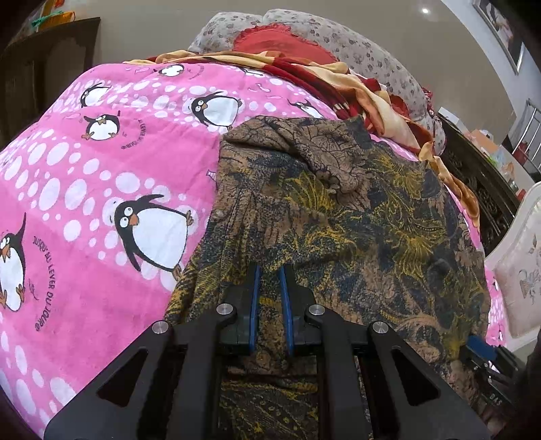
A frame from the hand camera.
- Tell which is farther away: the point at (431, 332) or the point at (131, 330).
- the point at (431, 332)
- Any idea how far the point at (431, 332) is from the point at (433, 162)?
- 36.6 centimeters
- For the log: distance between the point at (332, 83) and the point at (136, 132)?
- 31.3 centimeters
